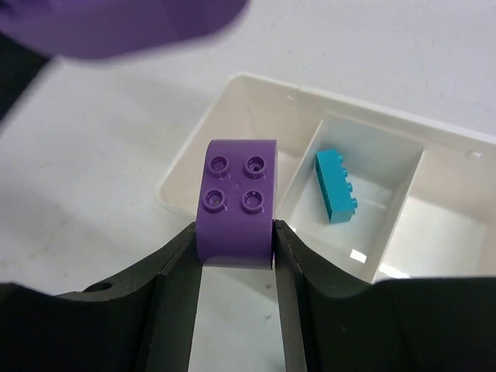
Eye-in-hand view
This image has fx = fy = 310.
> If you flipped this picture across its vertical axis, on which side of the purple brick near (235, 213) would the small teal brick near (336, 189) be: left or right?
Left.
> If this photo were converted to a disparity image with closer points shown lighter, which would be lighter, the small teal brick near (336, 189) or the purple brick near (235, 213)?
The purple brick.
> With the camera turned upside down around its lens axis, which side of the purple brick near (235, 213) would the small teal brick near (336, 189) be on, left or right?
Left.
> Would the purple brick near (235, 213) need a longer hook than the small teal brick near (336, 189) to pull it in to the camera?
No.
